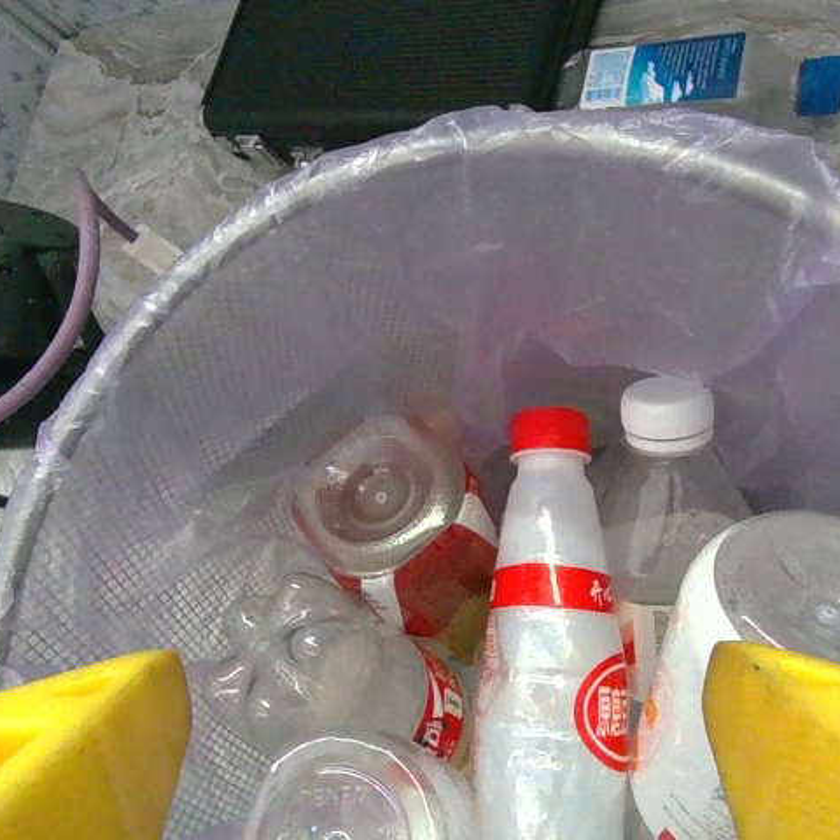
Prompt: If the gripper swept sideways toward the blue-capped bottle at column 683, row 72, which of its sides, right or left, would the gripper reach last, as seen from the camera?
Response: Right

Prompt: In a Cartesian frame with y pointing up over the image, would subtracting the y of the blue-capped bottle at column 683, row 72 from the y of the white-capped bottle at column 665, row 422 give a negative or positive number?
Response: Negative

